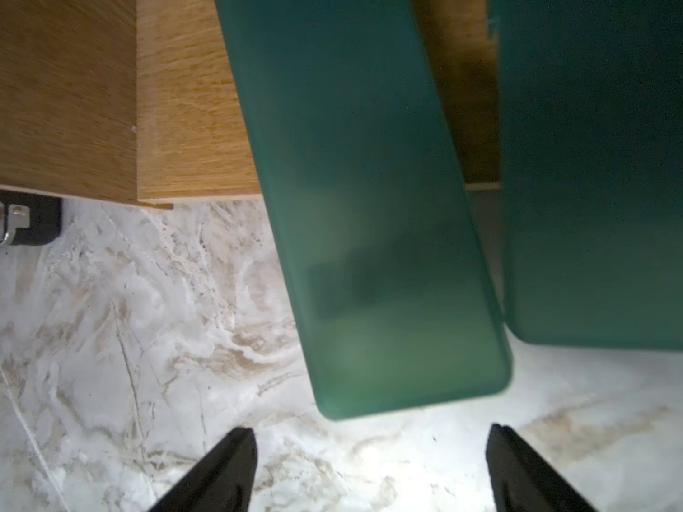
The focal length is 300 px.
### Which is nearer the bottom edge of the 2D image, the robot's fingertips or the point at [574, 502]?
The point at [574, 502] is closer to the bottom edge than the robot's fingertips.

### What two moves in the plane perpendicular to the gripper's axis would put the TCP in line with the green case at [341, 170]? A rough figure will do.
Move the gripper 1 centimetre to the left and 7 centimetres up.

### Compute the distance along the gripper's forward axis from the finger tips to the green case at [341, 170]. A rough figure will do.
4 centimetres.

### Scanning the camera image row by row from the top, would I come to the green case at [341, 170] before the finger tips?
Yes.

